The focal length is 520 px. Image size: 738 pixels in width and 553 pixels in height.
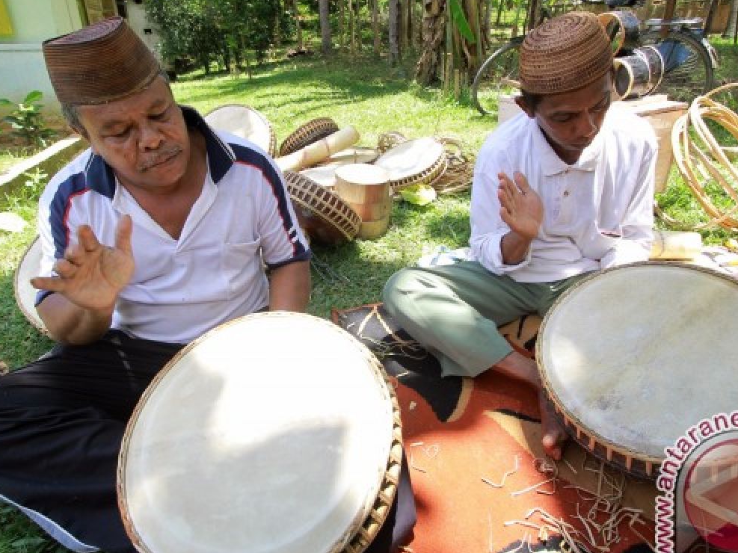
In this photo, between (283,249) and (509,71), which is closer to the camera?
(283,249)

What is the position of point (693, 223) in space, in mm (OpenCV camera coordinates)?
(2096, -340, 3296)

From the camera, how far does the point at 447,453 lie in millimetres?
1893

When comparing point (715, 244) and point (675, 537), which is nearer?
point (675, 537)

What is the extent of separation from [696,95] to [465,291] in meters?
5.59

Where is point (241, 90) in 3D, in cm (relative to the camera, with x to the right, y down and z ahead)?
(-242, -352, 989)

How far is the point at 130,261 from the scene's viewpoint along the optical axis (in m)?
1.49

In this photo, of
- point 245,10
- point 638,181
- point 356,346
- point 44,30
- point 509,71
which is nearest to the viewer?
point 356,346

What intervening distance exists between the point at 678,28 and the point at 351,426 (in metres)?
5.60

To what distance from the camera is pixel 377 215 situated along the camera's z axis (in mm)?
3409

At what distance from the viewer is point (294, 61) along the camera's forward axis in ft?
46.1

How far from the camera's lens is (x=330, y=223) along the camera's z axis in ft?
10.1

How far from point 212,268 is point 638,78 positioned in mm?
3541

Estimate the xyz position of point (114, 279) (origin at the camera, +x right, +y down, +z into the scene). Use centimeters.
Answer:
(-72, 1, 149)

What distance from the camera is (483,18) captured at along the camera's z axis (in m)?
7.78

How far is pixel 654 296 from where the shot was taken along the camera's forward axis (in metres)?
1.63

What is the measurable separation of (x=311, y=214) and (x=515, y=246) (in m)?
1.39

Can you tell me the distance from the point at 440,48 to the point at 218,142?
288 inches

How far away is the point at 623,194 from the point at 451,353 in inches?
38.9

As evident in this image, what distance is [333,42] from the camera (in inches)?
631

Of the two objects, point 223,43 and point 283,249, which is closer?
point 283,249

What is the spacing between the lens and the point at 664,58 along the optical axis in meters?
4.69

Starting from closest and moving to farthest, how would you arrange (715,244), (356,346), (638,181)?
(356,346), (638,181), (715,244)
